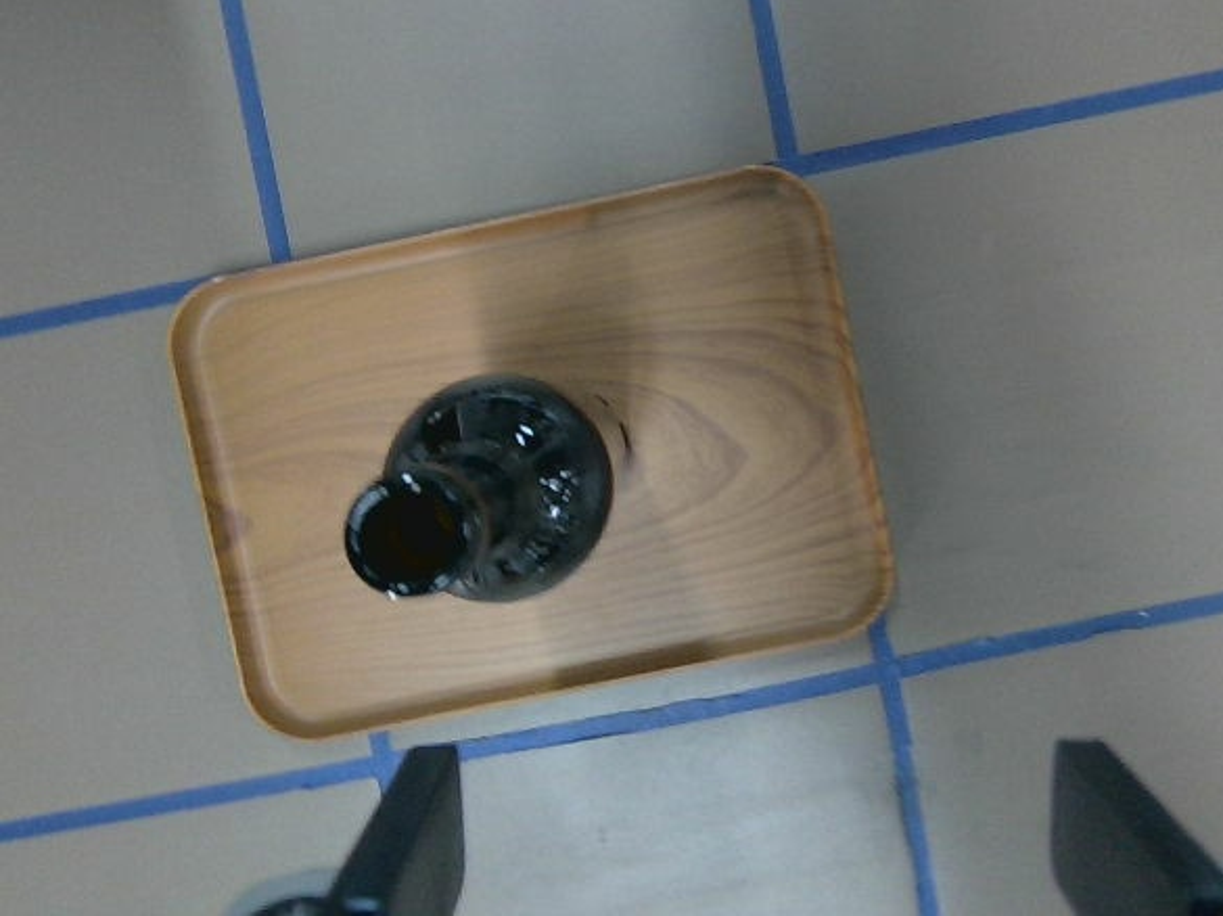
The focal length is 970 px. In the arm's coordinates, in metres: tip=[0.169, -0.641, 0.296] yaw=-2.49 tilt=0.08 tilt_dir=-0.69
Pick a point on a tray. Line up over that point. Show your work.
Tray: at (676, 300)
Going straight down, the gripper lands at: (713, 523)
Error right in the image ≈ -0.016 m
Error up in the image ≈ 0.106 m
Image right, in the arm's axes = (cos(yaw), sin(yaw)) = (cos(-2.49), sin(-2.49)) = (-0.795, -0.606)
Image up, in the arm's axes = (-sin(yaw), cos(yaw)) = (0.606, -0.795)
Move = error right × image right + error up × image up = -0.016 × (-0.795, -0.606) + 0.106 × (0.606, -0.795) = (0.077, -0.075) m
New position = tip + move = (0.169, -0.641) + (0.077, -0.075) = (0.246, -0.716) m
Length of the move = √(0.077² + (-0.075)²) = 0.107 m
Already lined up (within 0.02 m)? 0.107 ≥ 0.02, so no
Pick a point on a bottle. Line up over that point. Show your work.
Bottle: at (425, 538)
Going straight down, the gripper lands at: (713, 523)
Error right in the image ≈ -0.074 m
Error up in the image ≈ 0.027 m
Image right, in the arm's axes = (cos(yaw), sin(yaw)) = (cos(-2.49), sin(-2.49)) = (-0.795, -0.606)
Image up, in the arm's axes = (-sin(yaw), cos(yaw)) = (0.606, -0.795)
Move = error right × image right + error up × image up = -0.074 × (-0.795, -0.606) + 0.027 × (0.606, -0.795) = (0.075, 0.023) m
New position = tip + move = (0.169, -0.641) + (0.075, 0.023) = (0.244, -0.618) m
Length of the move = √(0.075² + 0.023²) = 0.078 m
Already lined up (within 0.02 m)? 0.078 ≥ 0.02, so no
